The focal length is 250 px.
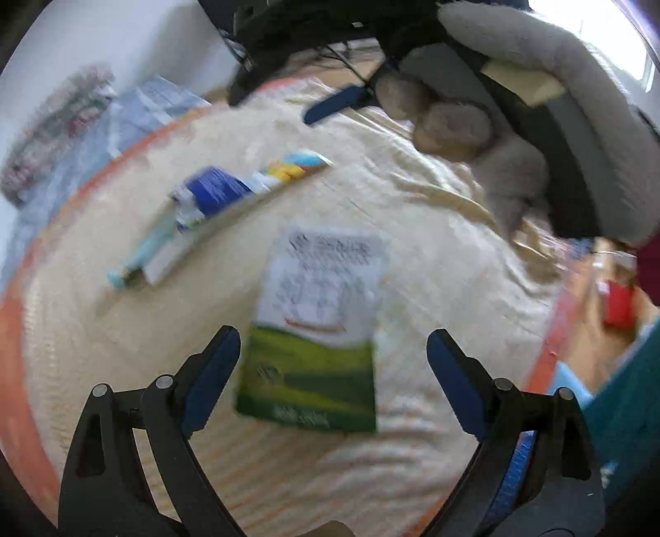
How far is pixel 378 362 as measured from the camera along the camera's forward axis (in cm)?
14.2

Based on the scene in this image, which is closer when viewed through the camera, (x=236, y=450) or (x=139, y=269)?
(x=236, y=450)

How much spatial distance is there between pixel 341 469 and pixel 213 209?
194 mm

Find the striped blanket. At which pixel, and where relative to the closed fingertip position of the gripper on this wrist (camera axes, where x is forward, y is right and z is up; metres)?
(413, 264), offset (0.046, 0.059, 0.032)

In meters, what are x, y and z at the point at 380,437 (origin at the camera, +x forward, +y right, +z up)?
(0.118, 0.029, -0.101)

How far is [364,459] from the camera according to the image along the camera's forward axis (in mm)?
111

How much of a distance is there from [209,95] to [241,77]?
1.597 meters

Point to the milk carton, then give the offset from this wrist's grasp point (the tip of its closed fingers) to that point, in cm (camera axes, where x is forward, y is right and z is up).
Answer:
[318, 331], offset (2.2, -0.8, -0.9)

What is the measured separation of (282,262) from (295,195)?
0.067 meters

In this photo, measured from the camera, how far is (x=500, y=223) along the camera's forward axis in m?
0.088

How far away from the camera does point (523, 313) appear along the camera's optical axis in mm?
156

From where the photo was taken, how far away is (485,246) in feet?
0.608

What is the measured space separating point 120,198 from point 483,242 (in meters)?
0.398

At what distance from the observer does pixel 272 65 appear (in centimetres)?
10.1

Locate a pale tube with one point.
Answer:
(140,256)

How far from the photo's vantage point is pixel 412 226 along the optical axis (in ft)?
0.642

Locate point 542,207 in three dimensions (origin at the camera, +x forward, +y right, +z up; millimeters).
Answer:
(65, 74, 18)

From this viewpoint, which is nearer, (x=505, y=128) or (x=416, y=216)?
(x=505, y=128)

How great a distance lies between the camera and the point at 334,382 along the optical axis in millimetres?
136

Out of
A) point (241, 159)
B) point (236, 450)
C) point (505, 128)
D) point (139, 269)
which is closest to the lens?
point (505, 128)
